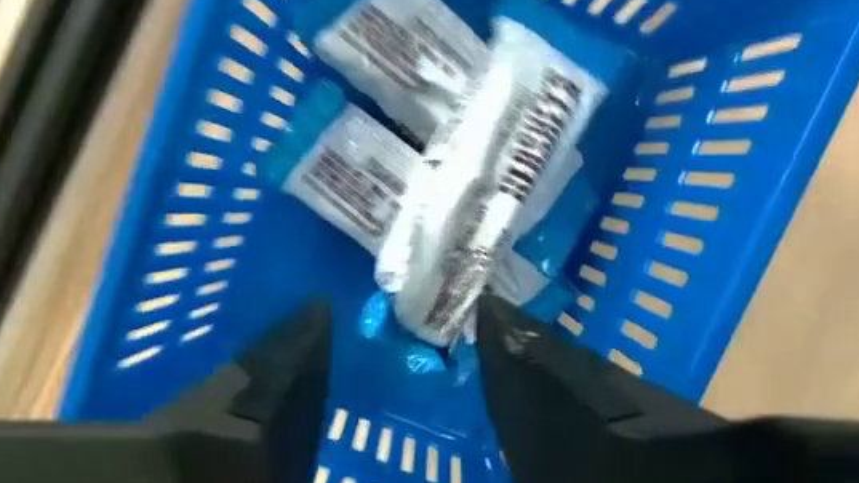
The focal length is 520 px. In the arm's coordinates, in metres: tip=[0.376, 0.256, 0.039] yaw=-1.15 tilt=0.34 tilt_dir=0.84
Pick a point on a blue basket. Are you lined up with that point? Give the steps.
Blue basket: pixel (736, 11)
Spot straight below the gripper: (417, 290)
Error right in the image ≈ 0.067 m
Error up in the image ≈ 0.064 m
Image right, in the arm's axes = (cos(yaw), sin(yaw)) = (cos(-1.15), sin(-1.15)) = (0.408, -0.913)
Image up, in the arm's axes = (-sin(yaw), cos(yaw)) = (0.913, 0.408)
Move = error right * image right + error up * image up = 0.067 * (0.408, -0.913) + 0.064 * (0.913, 0.408) = (0.086, -0.035) m
Target = tip + move = (0.376, 0.256) + (0.086, -0.035) = (0.462, 0.221) m
Distance to move = sqrt(0.086^2 + (-0.035)^2) = 0.093 m
Lined up (within 0.02 m)? 0.093 >= 0.02, so no
